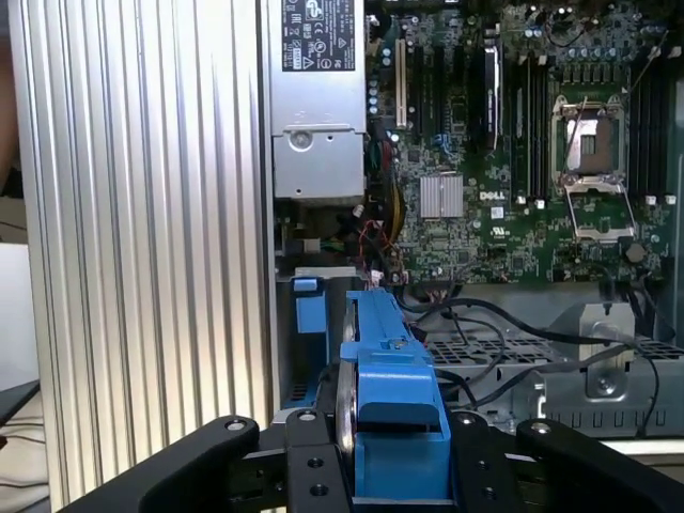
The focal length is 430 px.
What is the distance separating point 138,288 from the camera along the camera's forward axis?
489 mm

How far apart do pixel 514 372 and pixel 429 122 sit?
0.263m

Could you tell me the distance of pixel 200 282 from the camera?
0.484m

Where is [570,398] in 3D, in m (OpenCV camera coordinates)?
(0.205, 0.122, 0.377)

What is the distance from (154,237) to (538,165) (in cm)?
43.1

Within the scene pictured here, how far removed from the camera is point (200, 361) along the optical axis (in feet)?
1.605

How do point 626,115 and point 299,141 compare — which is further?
point 626,115

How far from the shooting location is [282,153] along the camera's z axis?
30.2 centimetres

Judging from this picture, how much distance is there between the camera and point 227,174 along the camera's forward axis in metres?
0.476

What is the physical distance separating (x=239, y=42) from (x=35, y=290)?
1.224ft

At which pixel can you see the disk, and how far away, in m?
[391,401], 0.100 m

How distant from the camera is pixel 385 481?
0.326 ft

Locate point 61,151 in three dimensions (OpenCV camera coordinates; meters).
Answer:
(-0.319, -0.127, 0.476)

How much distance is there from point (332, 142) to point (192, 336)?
303 millimetres

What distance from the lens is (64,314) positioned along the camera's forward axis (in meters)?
0.491

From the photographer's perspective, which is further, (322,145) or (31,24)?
(31,24)

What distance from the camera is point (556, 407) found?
0.377 metres

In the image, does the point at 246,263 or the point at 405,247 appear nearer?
the point at 405,247
